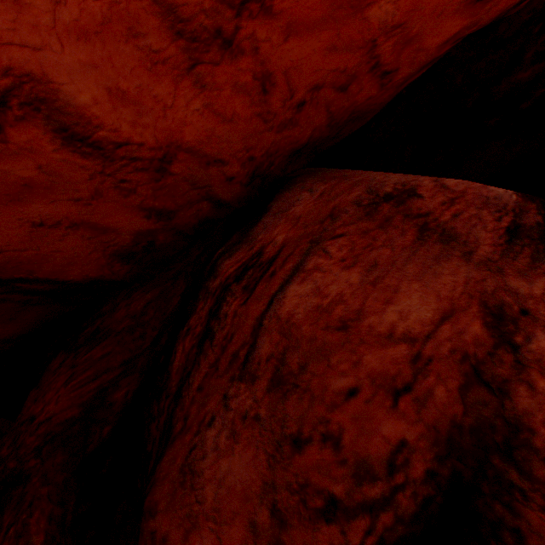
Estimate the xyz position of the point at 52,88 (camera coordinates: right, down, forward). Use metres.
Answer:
(-1.44, -1.20, 1.78)

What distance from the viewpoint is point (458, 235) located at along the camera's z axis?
2.15 m

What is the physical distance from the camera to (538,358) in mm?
1434

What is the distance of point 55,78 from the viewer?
1.74 meters

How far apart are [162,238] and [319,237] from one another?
1.89m

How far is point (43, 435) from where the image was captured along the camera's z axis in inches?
108

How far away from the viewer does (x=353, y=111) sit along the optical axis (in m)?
3.17

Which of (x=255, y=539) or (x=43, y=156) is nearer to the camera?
(x=255, y=539)

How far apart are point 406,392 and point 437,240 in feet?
4.09

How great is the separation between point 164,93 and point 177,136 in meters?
0.35

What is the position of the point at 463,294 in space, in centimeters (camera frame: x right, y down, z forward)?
(124, 14, 177)

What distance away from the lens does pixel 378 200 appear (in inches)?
104

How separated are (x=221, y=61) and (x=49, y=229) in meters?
2.23

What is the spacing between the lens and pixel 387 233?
2293 millimetres

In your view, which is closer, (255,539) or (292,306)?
(255,539)

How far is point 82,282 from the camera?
327 cm

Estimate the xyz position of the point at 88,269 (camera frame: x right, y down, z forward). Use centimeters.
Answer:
(-208, -3, 309)

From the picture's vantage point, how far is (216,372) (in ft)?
6.50

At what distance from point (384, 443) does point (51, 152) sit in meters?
2.99

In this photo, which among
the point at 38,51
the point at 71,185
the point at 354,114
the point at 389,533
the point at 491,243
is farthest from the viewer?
the point at 354,114

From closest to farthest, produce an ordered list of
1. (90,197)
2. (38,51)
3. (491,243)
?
(38,51)
(491,243)
(90,197)

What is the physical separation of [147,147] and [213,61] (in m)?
0.86
